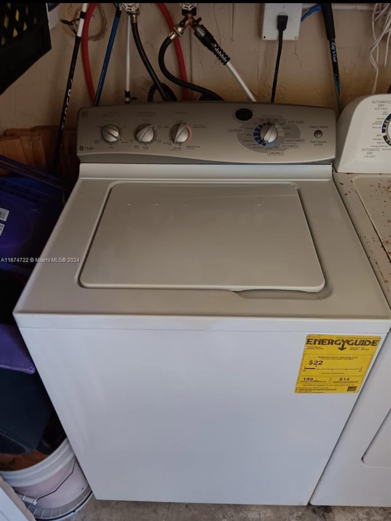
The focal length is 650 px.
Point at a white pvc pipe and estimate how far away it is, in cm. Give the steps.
Pixel: (345, 7)
Endpoints: (303, 6), (372, 7)
Apparent size = √((372 - 303)² + (7 - 6)²) = 69 px
Real size ≈ 19.0 cm
Depth = focal length · real size / apparent size = 650 · 19.0 / 69 = 179.0 cm
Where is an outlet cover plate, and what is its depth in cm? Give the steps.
Pixel: (272, 21)
Endpoints: (261, 29), (302, 11)
Apparent size = √((302 - 261)² + (29 - 11)²) = 45 px
Real size ≈ 12.4 cm
Depth = focal length · real size / apparent size = 650 · 12.4 / 45 = 179.1 cm
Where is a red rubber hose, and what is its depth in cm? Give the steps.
Pixel: (87, 59)
Endpoints: (81, 48), (181, 51)
Apparent size = √((181 - 81)² + (51 - 48)²) = 100 px
Real size ≈ 28.4 cm
Depth = focal length · real size / apparent size = 650 · 28.4 / 100 = 184.6 cm
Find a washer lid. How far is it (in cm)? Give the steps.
Pixel: (203, 239)
Endpoints: (93, 239), (311, 240)
Apparent size = √((311 - 93)² + (240 - 239)²) = 218 px
Real size ≈ 51.2 cm
Depth = focal length · real size / apparent size = 650 · 51.2 / 218 = 152.7 cm
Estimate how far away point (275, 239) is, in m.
1.54
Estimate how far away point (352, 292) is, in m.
1.42
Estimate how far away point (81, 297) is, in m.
1.41
